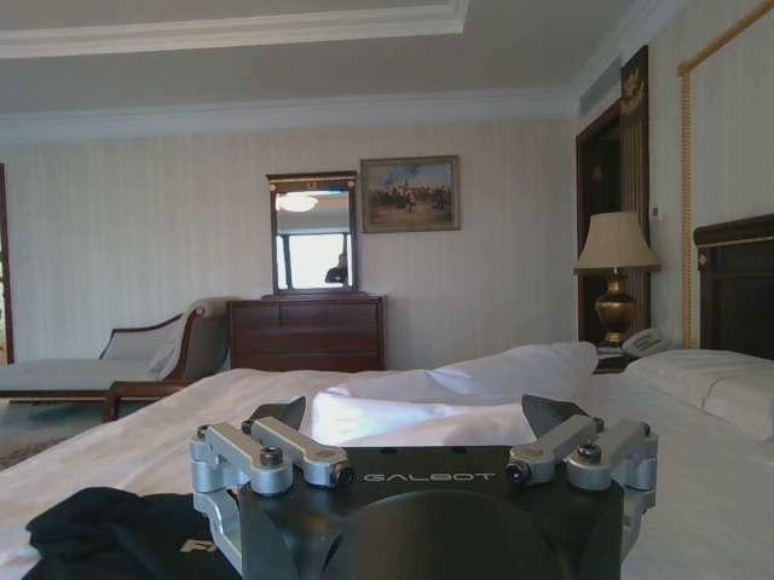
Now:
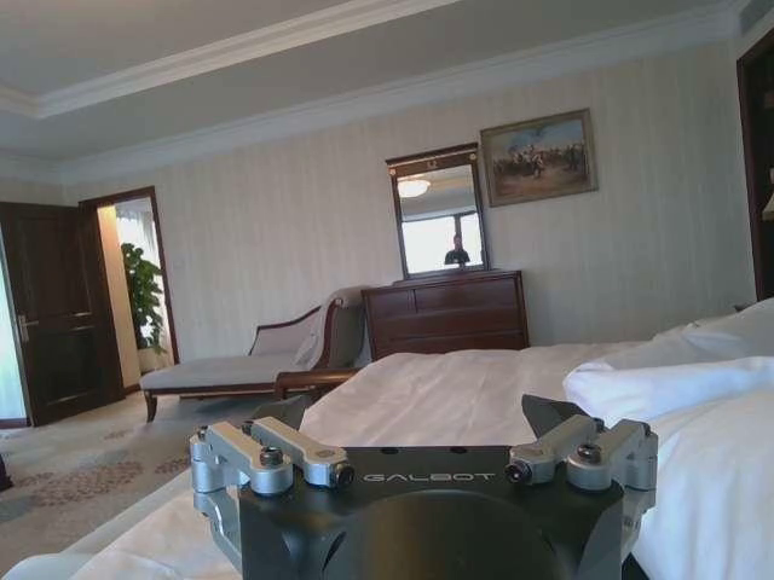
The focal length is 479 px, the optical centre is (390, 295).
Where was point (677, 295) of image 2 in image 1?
[518, 331]
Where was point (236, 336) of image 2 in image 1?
[87, 338]
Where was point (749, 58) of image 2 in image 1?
[585, 135]
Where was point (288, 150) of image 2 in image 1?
[165, 150]
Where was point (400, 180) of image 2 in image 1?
[279, 196]
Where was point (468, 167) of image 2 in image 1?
[346, 193]
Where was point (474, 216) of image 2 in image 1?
[348, 240]
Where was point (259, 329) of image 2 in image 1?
[114, 332]
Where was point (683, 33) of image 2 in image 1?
[538, 105]
